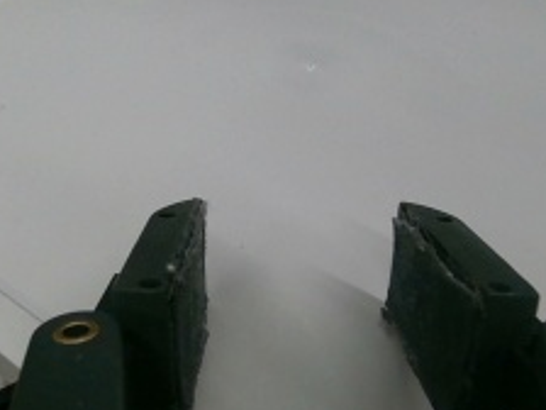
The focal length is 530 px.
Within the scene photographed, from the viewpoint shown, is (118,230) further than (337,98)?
No

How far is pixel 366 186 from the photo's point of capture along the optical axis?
0.15m

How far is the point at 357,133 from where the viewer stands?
0.537ft

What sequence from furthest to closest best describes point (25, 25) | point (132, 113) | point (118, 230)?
1. point (25, 25)
2. point (132, 113)
3. point (118, 230)

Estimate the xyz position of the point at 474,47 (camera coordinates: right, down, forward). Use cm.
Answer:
(7.7, -6.0, 20.8)

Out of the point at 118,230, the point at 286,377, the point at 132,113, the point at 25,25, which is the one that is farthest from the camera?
the point at 25,25

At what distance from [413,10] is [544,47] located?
53mm

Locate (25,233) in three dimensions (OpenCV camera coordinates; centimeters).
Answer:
(-5.7, 0.6, 12.0)

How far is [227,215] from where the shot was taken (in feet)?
0.44

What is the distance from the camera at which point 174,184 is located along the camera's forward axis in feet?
0.45

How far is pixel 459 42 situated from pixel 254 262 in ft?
0.45

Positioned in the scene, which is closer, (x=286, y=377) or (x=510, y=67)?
(x=286, y=377)

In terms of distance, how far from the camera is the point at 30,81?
0.528ft

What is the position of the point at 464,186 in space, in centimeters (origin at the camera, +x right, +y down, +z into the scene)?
(5.4, -0.5, 15.1)

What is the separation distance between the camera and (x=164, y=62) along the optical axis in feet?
0.58

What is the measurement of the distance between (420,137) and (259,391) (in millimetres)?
98

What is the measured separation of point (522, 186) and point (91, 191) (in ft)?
0.39

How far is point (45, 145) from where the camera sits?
142mm

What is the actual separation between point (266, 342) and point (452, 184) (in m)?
0.08

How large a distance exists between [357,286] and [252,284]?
24 millimetres

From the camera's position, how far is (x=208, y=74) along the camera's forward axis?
176 mm

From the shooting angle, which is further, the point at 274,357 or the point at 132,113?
the point at 132,113

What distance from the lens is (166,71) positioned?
0.17 metres
